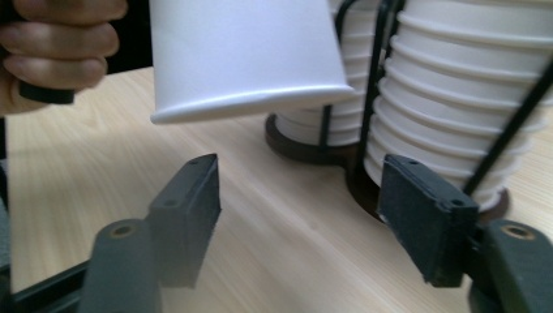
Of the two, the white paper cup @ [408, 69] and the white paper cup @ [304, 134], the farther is the white paper cup @ [304, 134].
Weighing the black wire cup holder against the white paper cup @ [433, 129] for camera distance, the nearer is the white paper cup.
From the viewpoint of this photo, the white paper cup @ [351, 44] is 19 cm away.
